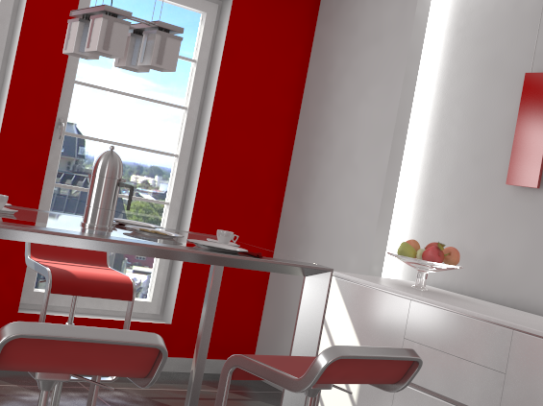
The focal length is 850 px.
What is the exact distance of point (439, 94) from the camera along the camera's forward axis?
5.06 metres

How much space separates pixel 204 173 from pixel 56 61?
1190 millimetres

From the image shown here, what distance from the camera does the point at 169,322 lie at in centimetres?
543

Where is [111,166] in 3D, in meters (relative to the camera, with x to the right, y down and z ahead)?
(-0.54, -0.12, 2.90)

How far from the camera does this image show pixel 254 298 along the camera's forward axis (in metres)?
5.76

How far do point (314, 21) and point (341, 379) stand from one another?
3791 mm

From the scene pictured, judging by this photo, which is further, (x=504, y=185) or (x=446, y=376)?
(x=504, y=185)

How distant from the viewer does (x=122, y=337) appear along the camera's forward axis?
193 cm

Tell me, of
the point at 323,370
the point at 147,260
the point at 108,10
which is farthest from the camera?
the point at 147,260

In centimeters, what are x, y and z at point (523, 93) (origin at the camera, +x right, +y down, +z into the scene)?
(133, -58, 450)

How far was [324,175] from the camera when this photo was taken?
5.49m

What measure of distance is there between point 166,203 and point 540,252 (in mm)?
2307

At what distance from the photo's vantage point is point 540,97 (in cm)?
440

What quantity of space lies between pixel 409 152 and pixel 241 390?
5.88 feet

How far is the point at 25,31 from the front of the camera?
4.66m

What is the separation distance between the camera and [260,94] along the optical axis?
220 inches

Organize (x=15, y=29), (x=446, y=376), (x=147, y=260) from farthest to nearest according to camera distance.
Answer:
(x=147, y=260) > (x=15, y=29) > (x=446, y=376)

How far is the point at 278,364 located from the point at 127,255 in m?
2.96

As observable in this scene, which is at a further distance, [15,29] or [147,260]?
[147,260]

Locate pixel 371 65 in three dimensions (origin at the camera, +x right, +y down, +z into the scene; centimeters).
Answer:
(62, -85, 527)

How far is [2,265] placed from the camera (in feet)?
15.6

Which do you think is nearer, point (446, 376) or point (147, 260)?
point (446, 376)

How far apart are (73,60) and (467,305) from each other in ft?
8.61
